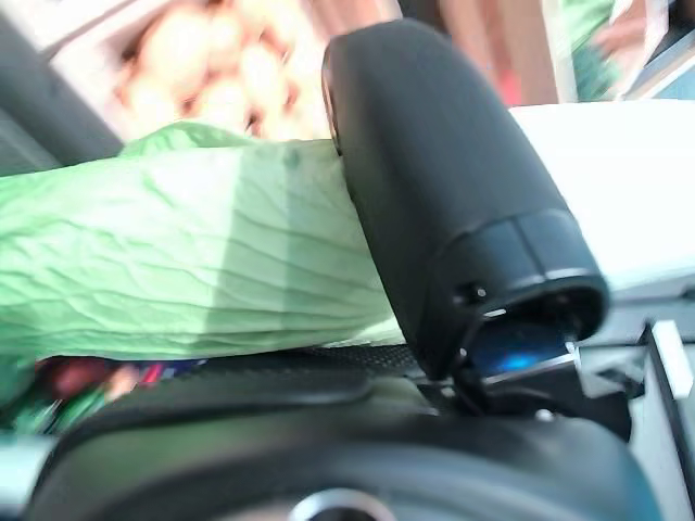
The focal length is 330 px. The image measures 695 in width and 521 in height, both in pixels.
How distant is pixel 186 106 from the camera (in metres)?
0.33

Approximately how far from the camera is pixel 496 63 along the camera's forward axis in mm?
379

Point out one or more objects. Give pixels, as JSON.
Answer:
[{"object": "green leaves", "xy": [174, 261]}]
